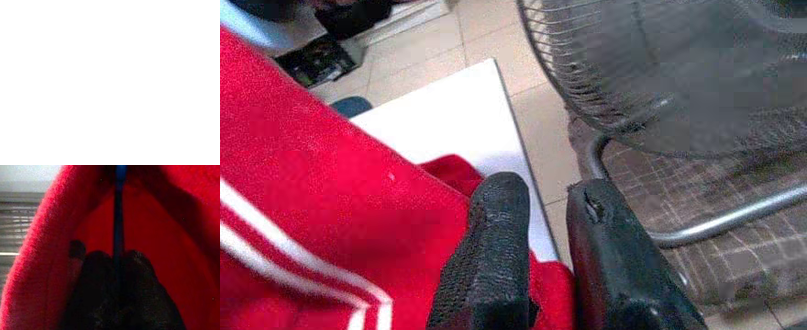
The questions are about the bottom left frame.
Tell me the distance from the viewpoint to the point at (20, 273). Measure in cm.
About 6.0cm.
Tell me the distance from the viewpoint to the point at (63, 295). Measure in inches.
2.7in from the camera.
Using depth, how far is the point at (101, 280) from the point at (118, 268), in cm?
Around 1.6cm, point to point.
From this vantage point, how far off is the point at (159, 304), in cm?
It's roughly 6.1cm from the lens.
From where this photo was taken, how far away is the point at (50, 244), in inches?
It's 2.4in away.
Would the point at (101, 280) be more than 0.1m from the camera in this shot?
No.
